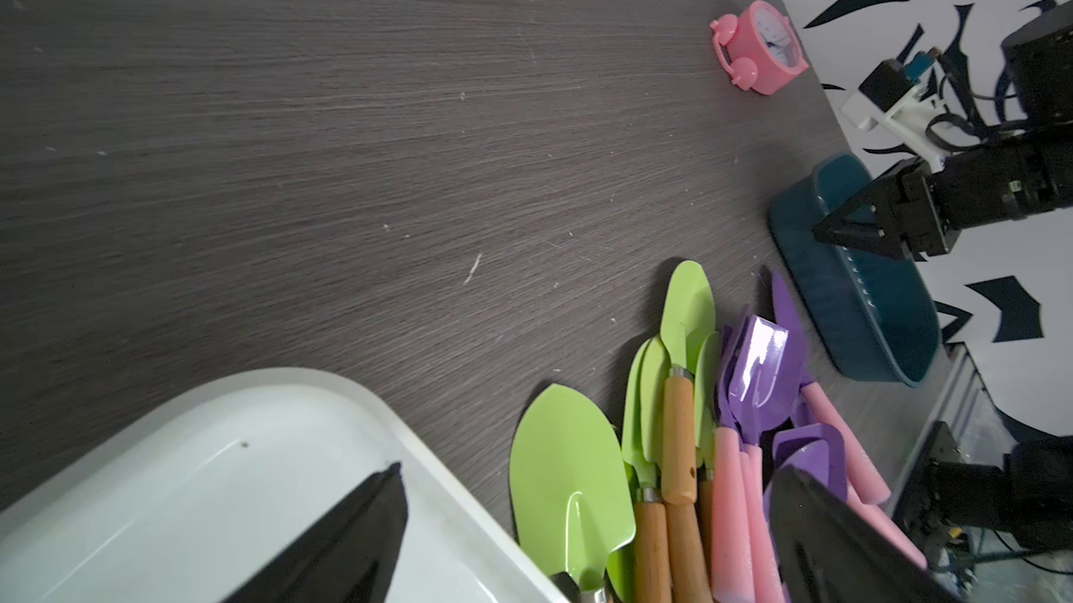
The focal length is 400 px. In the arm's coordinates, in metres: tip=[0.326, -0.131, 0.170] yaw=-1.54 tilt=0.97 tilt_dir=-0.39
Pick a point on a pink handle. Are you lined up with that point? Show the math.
Pink handle: at (734, 586)
Spot straight below the gripper: (436, 464)
Gap right in the image ≈ 0.169 m
Gap up in the image ≈ -0.064 m
Image right, in the arm's axes = (cos(yaw), sin(yaw)) = (cos(-1.54), sin(-1.54)) = (0.031, -1.000)
Image up, in the arm's axes = (-sin(yaw), cos(yaw)) = (1.000, 0.031)
Move = gap right * image right + gap up * image up = 0.169 * (0.031, -1.000) + (-0.064) * (1.000, 0.031) = (-0.059, -0.171) m
New position = tip + move = (0.326, -0.131) + (-0.059, -0.171) = (0.267, -0.302) m
Distance to move = sqrt((-0.059)^2 + (-0.171)^2) = 0.181 m
Lined up (within 0.02 m)? 0.181 >= 0.02, so no
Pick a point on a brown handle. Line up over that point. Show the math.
Brown handle: at (679, 430)
Spot straight below the gripper: (436, 464)
Gap right in the image ≈ 0.152 m
Gap up in the image ≈ 0.017 m
Image right, in the arm's axes = (cos(yaw), sin(yaw)) = (cos(-1.54), sin(-1.54)) = (0.031, -1.000)
Image up, in the arm's axes = (-sin(yaw), cos(yaw)) = (1.000, 0.031)
Move = gap right * image right + gap up * image up = 0.152 * (0.031, -1.000) + 0.017 * (1.000, 0.031) = (0.022, -0.151) m
New position = tip + move = (0.326, -0.131) + (0.022, -0.151) = (0.348, -0.282) m
Distance to move = sqrt(0.022^2 + (-0.151)^2) = 0.153 m
Lined up before the move (within 0.02 m)? 0.153 >= 0.02, so no
